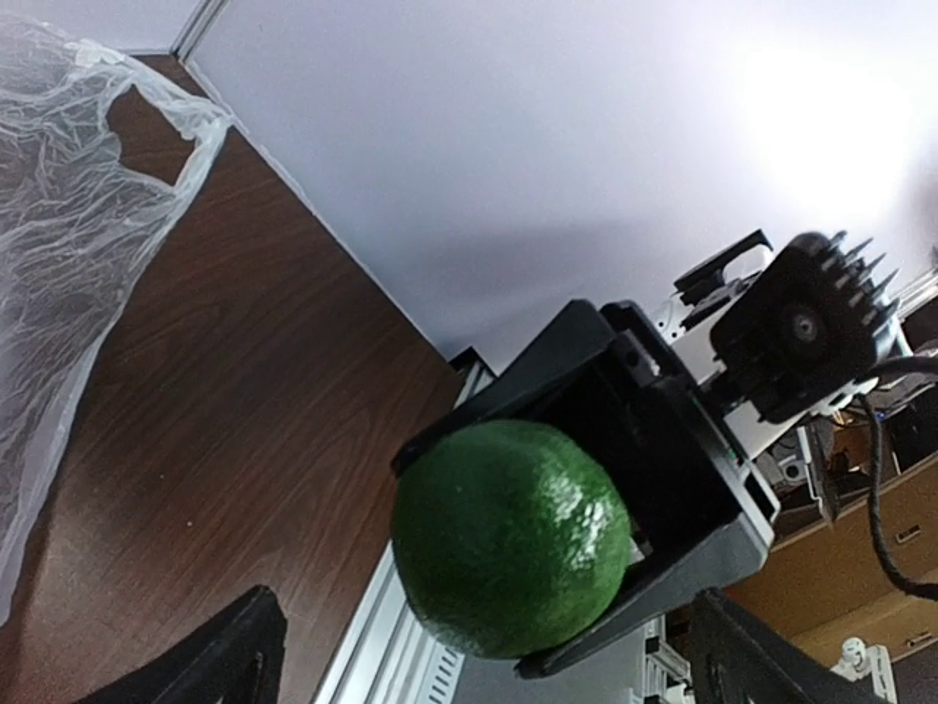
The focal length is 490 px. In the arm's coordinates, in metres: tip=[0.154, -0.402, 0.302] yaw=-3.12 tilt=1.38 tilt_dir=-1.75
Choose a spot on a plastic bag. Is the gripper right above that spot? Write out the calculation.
Plastic bag: pixel (69, 242)
Spot straight below the gripper: (159, 687)
Offset right in the image ~ -0.184 m
Offset up in the image ~ 0.171 m
Image right, in the arm's axes = (cos(yaw), sin(yaw)) = (cos(-3.12), sin(-3.12)) = (-1.000, -0.022)
Image up, in the arm's axes = (-sin(yaw), cos(yaw)) = (0.022, -1.000)
Move = offset right * image right + offset up * image up = -0.184 * (-1.000, -0.022) + 0.171 * (0.022, -1.000) = (0.188, -0.167) m
Goal = tip + move = (0.154, -0.402) + (0.188, -0.167) = (0.342, -0.569) m
Distance to move = sqrt(0.188**2 + (-0.167)**2) = 0.251 m
Lined up (within 0.02 m)? 0.251 >= 0.02, so no
